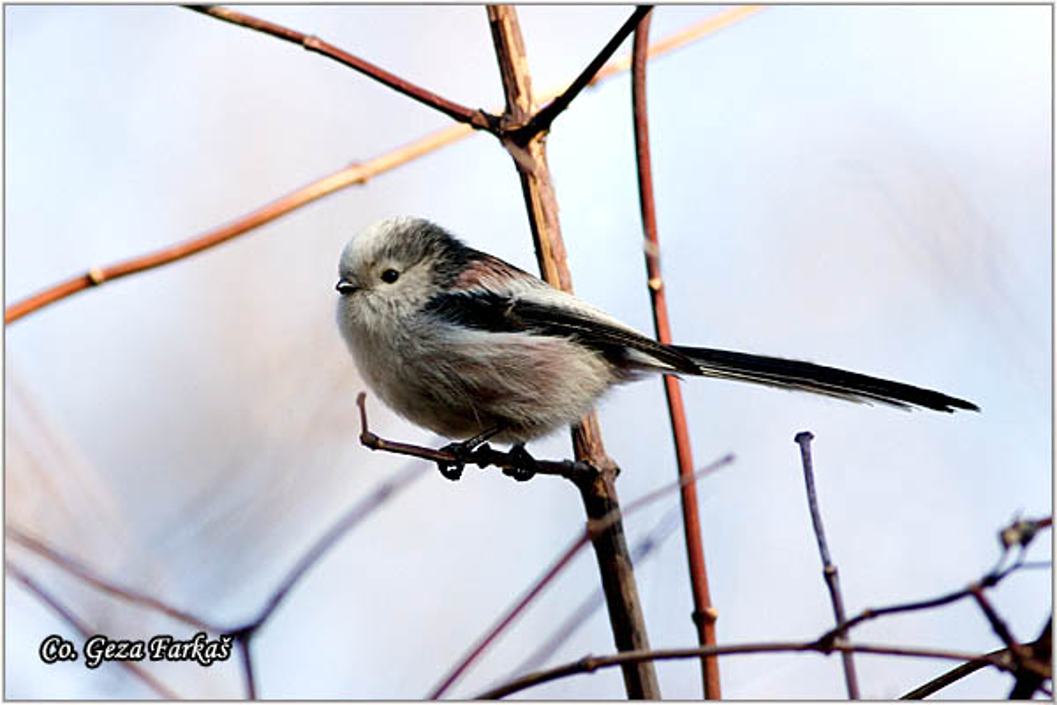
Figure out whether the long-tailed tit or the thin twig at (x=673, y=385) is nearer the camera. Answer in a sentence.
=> Checking the thin twig at (x=673, y=385) against the long-tailed tit, the one with less depth is the thin twig.
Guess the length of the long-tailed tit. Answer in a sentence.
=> The object referred to as the long-tailed tit is roughly 6.0 in long.
